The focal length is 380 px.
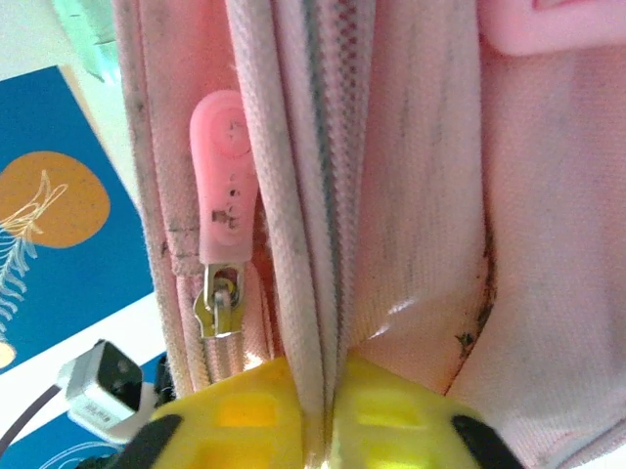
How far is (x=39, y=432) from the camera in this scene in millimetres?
687

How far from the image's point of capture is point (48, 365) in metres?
0.68

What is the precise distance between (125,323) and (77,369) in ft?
1.72

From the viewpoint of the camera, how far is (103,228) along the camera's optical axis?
2.234 ft

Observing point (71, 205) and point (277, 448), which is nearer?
point (277, 448)

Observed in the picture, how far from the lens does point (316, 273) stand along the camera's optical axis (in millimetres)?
73

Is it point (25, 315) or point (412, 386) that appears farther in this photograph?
point (25, 315)

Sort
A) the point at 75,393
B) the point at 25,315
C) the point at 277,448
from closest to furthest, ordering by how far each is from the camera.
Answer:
the point at 277,448
the point at 75,393
the point at 25,315

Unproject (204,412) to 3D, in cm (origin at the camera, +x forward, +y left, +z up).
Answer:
(6.4, 1.8, -3.0)

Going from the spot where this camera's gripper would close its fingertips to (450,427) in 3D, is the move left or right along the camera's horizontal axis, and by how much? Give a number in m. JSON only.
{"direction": "right", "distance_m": 0.021}

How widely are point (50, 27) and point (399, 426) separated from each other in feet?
2.52

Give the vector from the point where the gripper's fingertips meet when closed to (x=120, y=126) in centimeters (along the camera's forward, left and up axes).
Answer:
(57.3, 33.3, 22.1)

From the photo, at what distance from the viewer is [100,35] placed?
1.464ft

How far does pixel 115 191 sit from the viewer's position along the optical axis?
2.232 ft

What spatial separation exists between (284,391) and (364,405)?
15 mm

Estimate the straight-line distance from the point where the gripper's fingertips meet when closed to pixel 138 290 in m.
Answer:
0.72

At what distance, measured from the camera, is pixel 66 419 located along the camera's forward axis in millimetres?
704

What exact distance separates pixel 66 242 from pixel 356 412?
2.394 ft

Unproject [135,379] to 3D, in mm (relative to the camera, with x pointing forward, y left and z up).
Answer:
(275, 126, -106)

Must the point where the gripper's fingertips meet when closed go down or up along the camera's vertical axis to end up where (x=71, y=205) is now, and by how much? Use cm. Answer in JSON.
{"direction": "up", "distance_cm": 8.1}

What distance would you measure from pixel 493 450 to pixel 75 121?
74.5 centimetres

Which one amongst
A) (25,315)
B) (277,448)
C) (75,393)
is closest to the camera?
(277,448)

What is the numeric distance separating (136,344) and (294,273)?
0.78 meters

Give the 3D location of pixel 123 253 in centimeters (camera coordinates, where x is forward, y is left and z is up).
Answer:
(70.5, 34.4, -3.8)

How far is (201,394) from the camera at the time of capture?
71 mm

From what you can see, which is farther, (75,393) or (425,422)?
(75,393)

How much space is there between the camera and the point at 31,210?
0.62m
